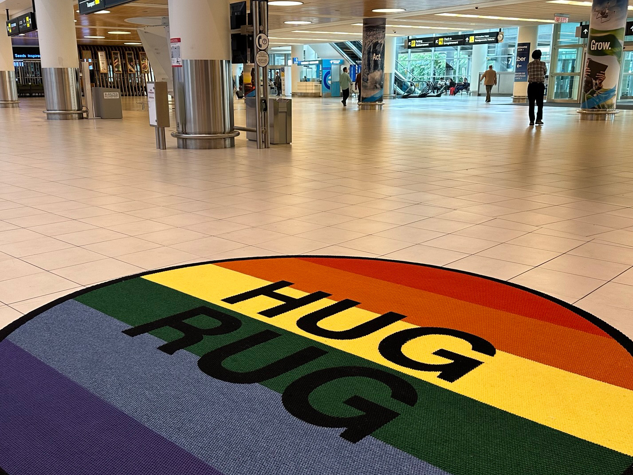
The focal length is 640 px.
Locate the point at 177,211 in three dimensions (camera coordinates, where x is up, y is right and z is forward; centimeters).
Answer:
(22, -120, 550)

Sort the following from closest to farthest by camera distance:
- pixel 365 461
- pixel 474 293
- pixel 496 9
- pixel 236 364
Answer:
pixel 365 461 → pixel 236 364 → pixel 474 293 → pixel 496 9

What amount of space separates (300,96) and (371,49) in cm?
1702

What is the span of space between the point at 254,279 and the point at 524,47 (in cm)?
2868

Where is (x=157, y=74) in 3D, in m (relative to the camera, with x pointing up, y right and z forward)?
(6.74, -6.58, 26.64)

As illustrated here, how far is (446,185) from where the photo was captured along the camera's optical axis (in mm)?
6848

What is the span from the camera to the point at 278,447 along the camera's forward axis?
1982 millimetres

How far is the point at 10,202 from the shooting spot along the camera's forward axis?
605 centimetres

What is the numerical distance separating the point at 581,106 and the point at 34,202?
1589cm

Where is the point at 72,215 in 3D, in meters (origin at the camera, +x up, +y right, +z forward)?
(0.19, -2.08, 5.42)

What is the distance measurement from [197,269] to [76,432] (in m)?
1.80

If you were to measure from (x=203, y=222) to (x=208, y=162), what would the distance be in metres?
3.85

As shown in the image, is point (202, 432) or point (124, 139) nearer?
point (202, 432)

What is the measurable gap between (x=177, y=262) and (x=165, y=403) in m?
1.80

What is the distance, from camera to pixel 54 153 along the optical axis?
9.95 meters

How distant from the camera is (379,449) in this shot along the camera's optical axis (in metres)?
1.97

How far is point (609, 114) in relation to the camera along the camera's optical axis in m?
16.3

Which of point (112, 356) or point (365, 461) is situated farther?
point (112, 356)

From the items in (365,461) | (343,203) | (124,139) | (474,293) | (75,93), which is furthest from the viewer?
(75,93)

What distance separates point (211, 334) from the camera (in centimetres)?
283

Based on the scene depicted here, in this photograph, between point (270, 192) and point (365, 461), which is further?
point (270, 192)

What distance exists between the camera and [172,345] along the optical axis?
8.90 ft

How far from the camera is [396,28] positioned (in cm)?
2974
